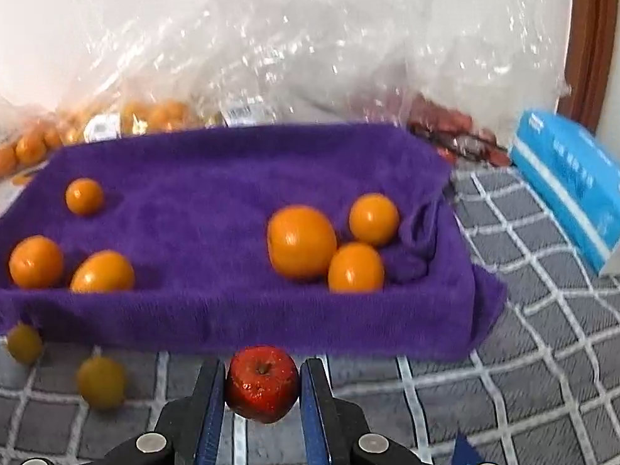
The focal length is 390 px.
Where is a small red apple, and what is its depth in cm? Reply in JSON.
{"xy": [263, 381], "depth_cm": 10.5}
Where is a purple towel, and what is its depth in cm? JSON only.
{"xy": [190, 202], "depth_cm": 30.1}
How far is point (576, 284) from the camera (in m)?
0.199
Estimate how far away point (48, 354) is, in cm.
20.6
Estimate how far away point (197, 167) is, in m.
0.338
